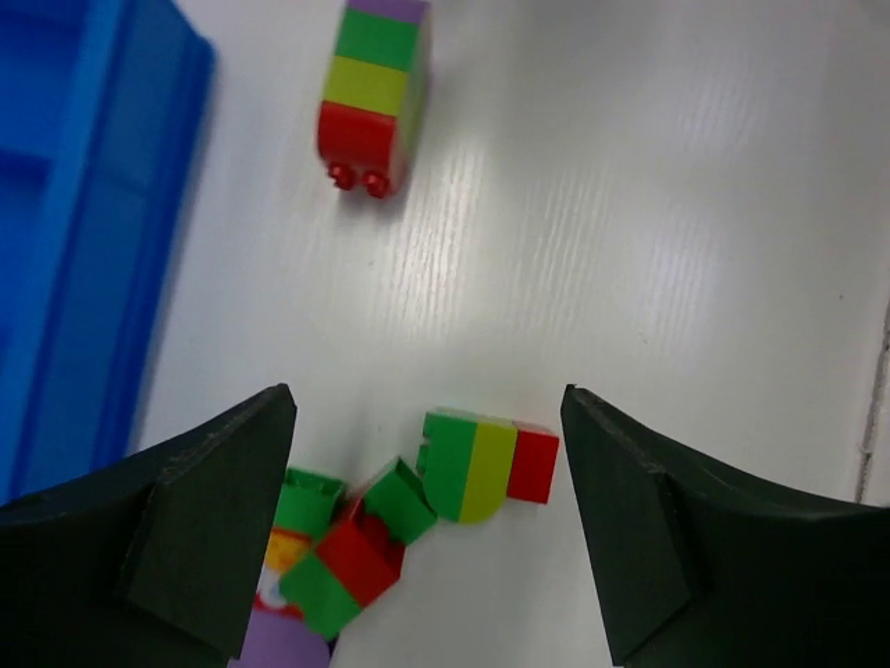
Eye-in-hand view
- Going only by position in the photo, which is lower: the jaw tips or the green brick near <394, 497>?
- The green brick near <394, 497>.
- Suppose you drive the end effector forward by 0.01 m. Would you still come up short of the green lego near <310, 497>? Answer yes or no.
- Yes.
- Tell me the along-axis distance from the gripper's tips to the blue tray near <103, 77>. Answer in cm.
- About 11.6 cm.
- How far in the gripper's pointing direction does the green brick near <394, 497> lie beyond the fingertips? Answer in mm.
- About 21 mm.
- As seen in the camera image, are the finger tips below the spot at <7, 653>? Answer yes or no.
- No.
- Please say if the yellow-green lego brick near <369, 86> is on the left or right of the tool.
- Left.
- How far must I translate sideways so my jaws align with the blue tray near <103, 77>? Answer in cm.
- 11.8 cm to the left.
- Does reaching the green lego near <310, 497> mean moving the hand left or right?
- Left.
